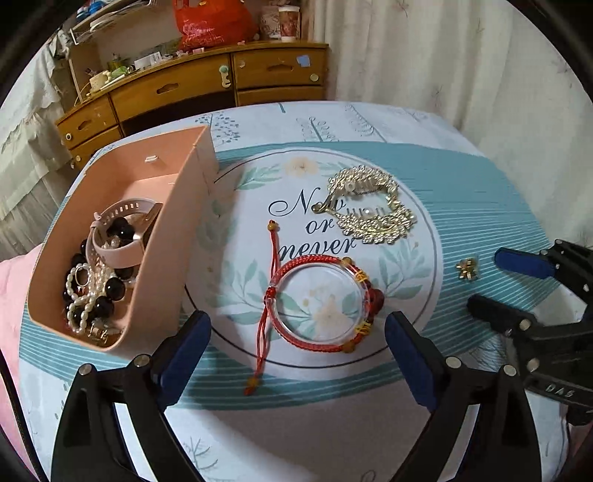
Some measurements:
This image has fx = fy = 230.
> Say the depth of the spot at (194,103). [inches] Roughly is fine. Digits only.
26
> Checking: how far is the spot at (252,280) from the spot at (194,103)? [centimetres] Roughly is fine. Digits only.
85
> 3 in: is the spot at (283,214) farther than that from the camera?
yep
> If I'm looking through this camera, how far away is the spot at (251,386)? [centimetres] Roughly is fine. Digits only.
10
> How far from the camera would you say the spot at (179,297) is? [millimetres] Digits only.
124
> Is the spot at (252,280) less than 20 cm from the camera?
yep
